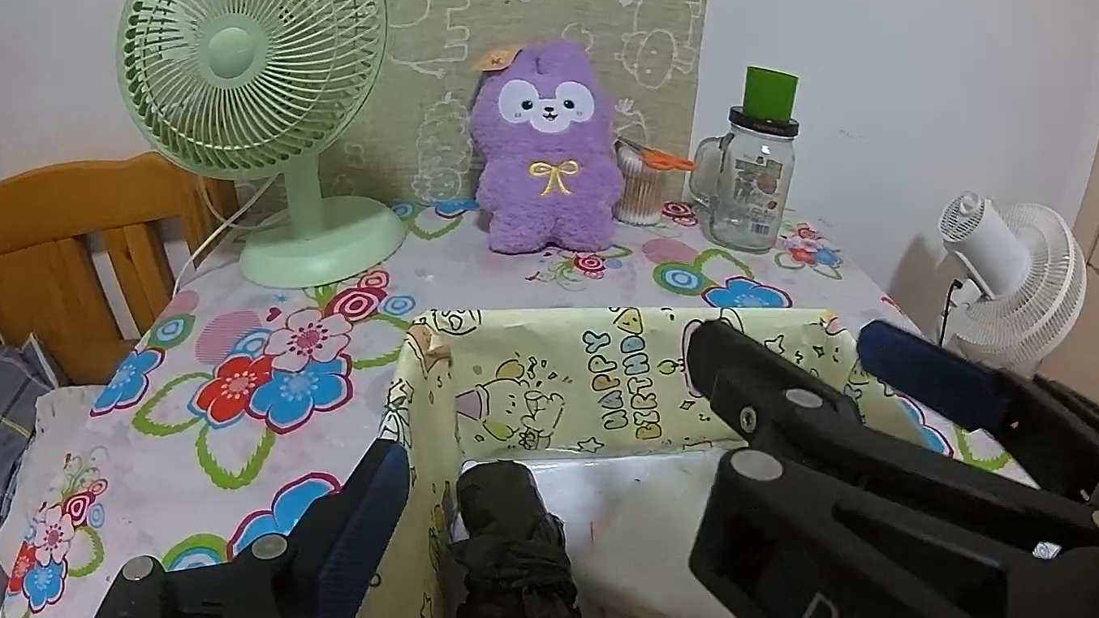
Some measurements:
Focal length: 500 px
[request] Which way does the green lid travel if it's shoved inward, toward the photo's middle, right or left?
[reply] left
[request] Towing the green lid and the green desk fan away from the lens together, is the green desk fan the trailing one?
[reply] yes
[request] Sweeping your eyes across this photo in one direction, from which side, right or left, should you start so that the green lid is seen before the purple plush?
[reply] right
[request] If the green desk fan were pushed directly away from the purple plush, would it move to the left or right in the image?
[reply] left
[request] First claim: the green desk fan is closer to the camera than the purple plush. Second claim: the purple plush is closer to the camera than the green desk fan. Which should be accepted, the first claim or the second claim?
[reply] the first claim
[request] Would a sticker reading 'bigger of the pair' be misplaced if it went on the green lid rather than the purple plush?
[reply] yes
